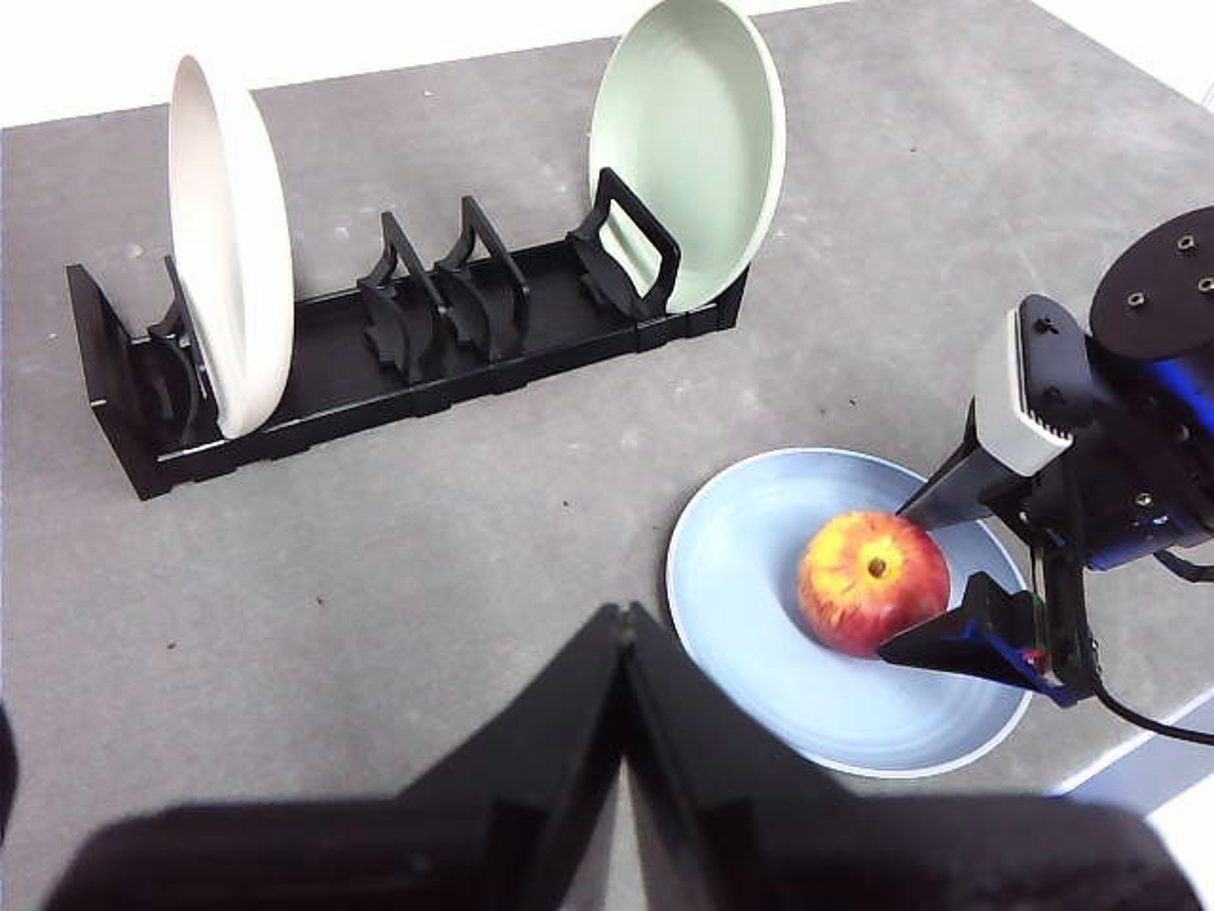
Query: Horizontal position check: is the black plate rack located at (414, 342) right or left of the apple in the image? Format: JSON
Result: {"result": "left"}
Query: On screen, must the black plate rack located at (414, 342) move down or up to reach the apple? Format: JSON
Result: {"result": "down"}
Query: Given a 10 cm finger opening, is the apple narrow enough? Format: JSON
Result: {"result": true}
